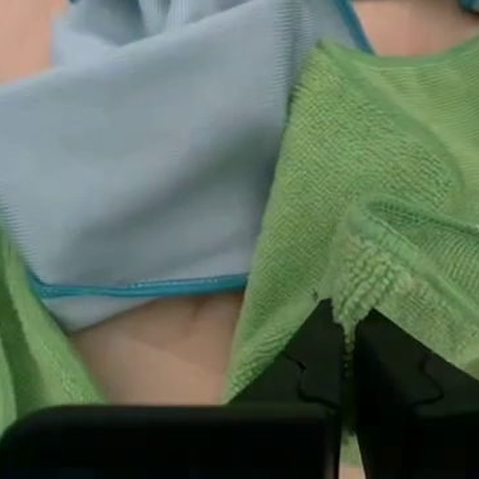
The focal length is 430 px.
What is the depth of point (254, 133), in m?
0.162
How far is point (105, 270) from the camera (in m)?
0.153
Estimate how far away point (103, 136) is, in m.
0.143
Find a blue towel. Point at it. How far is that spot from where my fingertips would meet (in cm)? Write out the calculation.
Where the fingertips would meet: at (339, 315), depth ≈ 10.9 cm
Blue towel: at (119, 148), depth ≈ 14.5 cm
Forward = object depth − fingertip depth = 14.5 − 10.9 = 3.6 cm
Right of the fingertips ≈ -7.1 cm
Down from the fingertips ≈ -5.0 cm
Distance = √(forward² + right² + down²) = √(3.6² + (-7.1)² + (-5.0)²) = 9.4 cm
